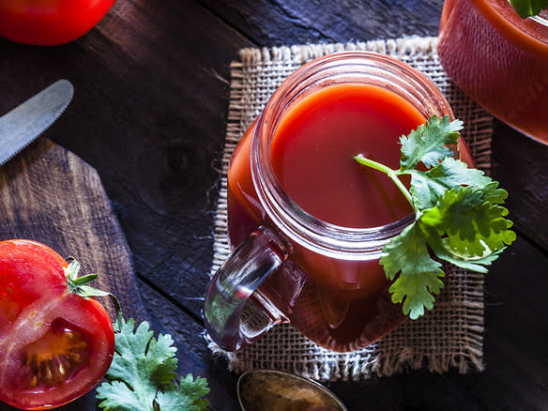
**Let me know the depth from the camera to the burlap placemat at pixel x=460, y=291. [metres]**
0.502 metres.

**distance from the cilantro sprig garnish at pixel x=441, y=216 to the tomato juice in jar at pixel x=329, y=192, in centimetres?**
4.8 centimetres.

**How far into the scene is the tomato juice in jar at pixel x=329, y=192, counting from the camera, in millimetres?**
415 millimetres.

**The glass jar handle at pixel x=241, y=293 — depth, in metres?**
0.420 metres.

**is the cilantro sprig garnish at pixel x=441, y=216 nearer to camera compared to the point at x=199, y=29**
Yes.

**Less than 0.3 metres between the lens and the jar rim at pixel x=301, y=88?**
No.

